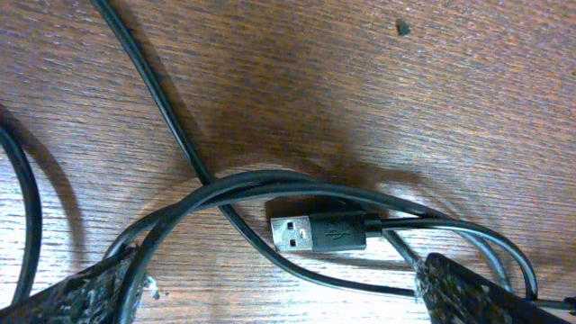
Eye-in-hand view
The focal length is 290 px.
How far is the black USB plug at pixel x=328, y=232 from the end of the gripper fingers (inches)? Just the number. 0.7
